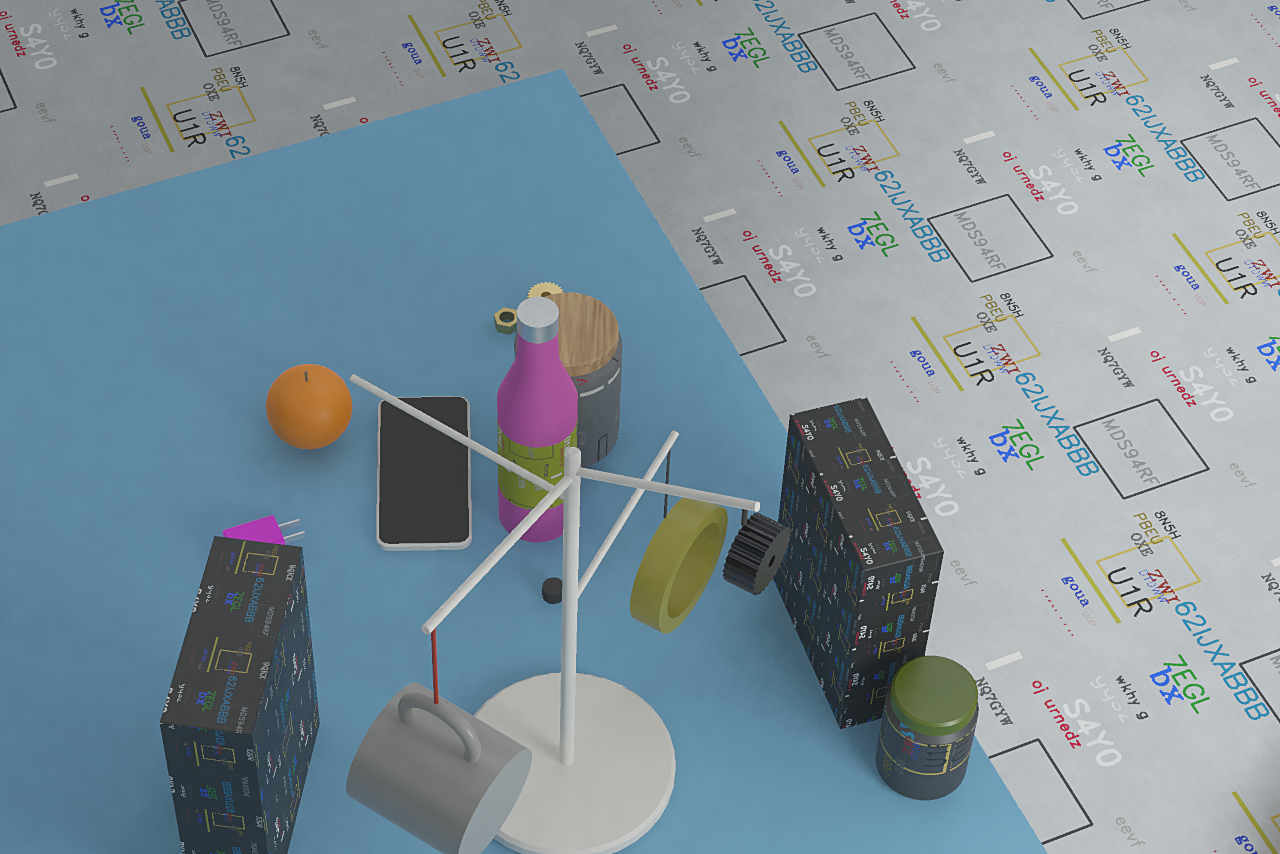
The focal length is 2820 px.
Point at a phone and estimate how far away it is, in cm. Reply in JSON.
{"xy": [423, 477], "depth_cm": 220.9}
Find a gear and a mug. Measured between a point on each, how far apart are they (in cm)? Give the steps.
Gear: pixel (756, 553), depth ≈ 171.7 cm
Mug: pixel (438, 772), depth ≈ 176.1 cm
Difference across the image ≈ 24.0 cm
Depth difference = 176.1 − 171.7 = 4.4 cm
Distance = √(difference across the image² + depth difference²) = √(24.0² + 4.4²) = 24.4 cm
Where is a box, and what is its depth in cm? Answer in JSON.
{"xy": [243, 702], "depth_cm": 182.2}
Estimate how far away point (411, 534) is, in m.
2.173
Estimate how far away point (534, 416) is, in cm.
207.2
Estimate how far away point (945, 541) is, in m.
3.303
